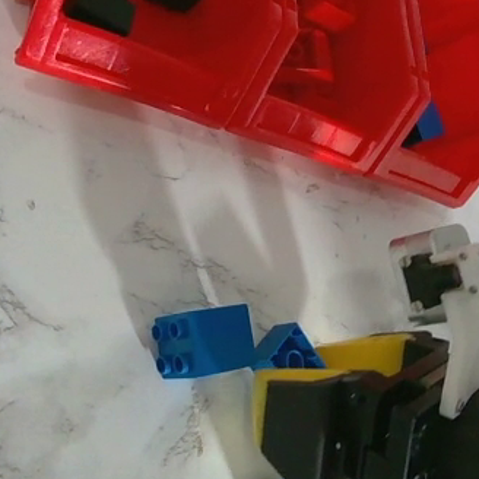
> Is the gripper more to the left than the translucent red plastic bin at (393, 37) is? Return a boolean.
True
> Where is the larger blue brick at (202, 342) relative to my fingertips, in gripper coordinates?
Left by 11 mm, down by 125 mm and forward by 137 mm.
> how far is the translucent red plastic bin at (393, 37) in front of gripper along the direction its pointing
323 mm.
